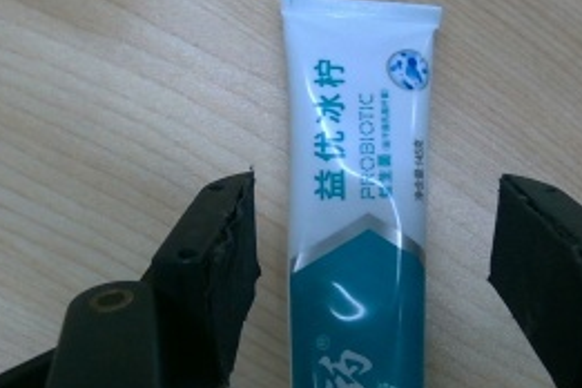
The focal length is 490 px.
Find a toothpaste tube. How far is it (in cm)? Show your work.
Location: (360, 41)
Endpoints: (291, 219), (422, 219)
Size in the image = 422 - 291 = 131 px
Real size: about 3.4 cm
Distance = focal length * real size / size in the image = 490 * 3.4 / 131 = 12.7 cm
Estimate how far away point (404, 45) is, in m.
0.135
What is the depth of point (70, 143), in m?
0.139
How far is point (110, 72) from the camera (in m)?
0.142
